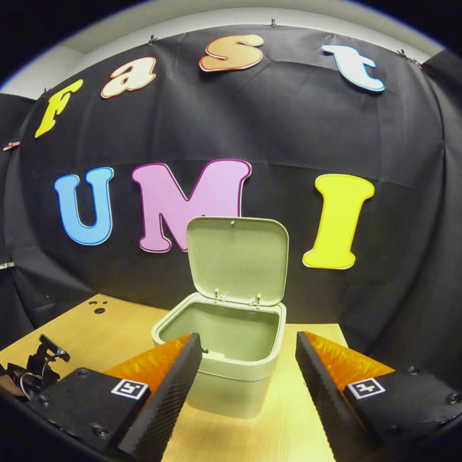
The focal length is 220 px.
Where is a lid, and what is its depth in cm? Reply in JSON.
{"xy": [236, 244], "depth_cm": 37.5}
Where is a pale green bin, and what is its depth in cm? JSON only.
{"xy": [233, 310], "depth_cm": 42.6}
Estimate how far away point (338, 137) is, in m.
0.442
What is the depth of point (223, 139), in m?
0.491
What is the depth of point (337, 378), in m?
0.078
